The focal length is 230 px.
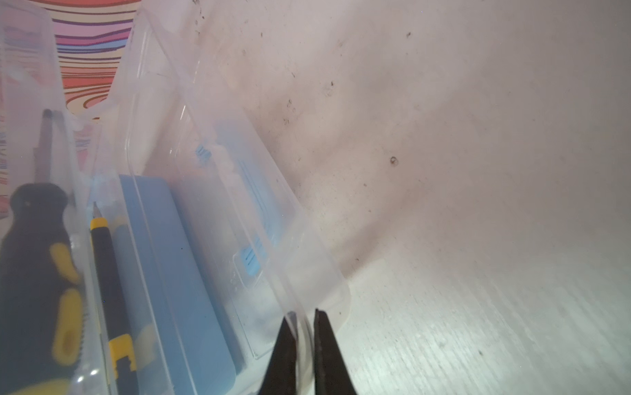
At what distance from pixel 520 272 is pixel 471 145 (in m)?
0.064

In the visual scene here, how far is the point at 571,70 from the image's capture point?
0.362 ft

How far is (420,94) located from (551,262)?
102 mm

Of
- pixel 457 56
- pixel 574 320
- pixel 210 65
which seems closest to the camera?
pixel 574 320

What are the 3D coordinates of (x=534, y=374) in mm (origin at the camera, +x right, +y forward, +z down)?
(105, 119, 80)

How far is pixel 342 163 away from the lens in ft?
0.558

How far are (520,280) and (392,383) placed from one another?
97 millimetres

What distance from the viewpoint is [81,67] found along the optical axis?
43.1 centimetres

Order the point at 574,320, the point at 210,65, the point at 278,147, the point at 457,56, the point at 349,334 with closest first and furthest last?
the point at 574,320
the point at 457,56
the point at 349,334
the point at 278,147
the point at 210,65

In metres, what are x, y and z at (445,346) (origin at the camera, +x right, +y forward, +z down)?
(0.074, 0.138, 0.080)

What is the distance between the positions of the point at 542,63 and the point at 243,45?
229 millimetres

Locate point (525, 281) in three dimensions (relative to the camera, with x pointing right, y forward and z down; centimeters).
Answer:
(10.3, 12.0, 3.9)

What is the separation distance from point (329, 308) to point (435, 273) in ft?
0.257

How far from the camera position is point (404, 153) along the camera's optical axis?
14.8cm

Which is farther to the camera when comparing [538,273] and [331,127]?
[331,127]

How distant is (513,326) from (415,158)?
0.309 feet

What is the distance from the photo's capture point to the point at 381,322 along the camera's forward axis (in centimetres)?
15.7

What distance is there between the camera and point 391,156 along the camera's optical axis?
152 mm

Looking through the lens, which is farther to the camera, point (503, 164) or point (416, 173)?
point (416, 173)

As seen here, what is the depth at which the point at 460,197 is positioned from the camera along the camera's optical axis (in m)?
0.133

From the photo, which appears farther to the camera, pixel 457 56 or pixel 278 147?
pixel 278 147

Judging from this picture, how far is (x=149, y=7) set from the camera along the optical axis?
1.130 ft

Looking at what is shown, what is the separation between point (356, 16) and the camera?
0.163 metres
